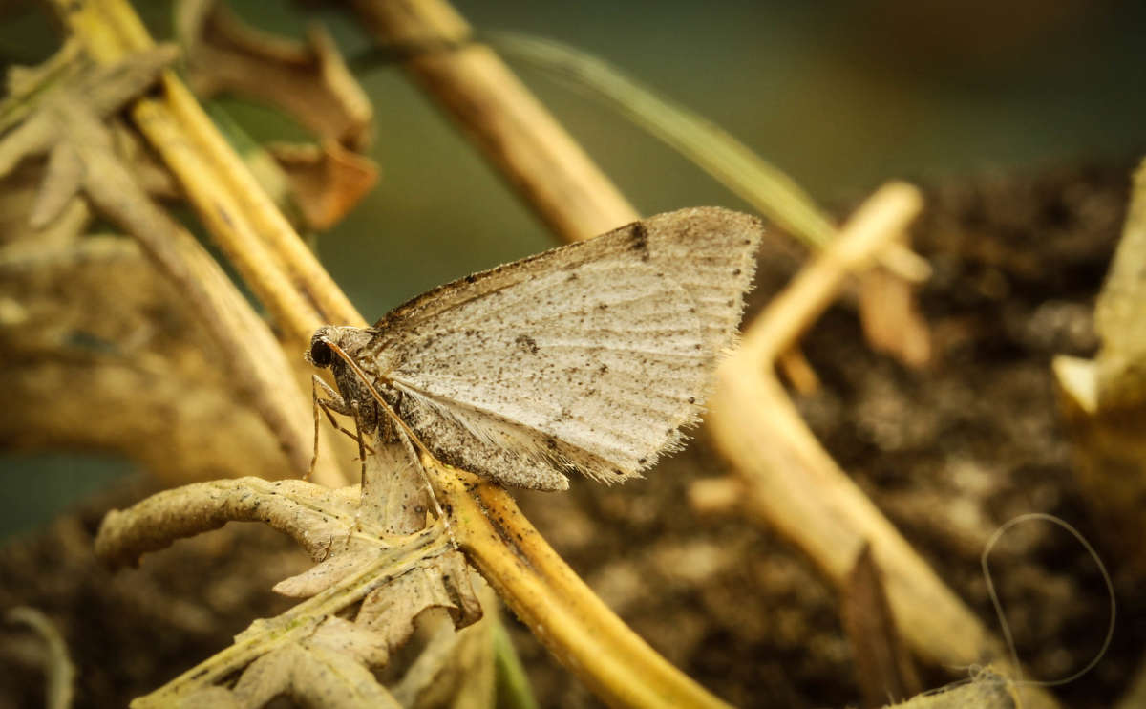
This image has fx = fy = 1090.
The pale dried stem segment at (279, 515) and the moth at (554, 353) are 1.1 cm apart.
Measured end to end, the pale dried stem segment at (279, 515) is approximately 1.1 cm.
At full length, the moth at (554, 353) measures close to 1.6 cm.
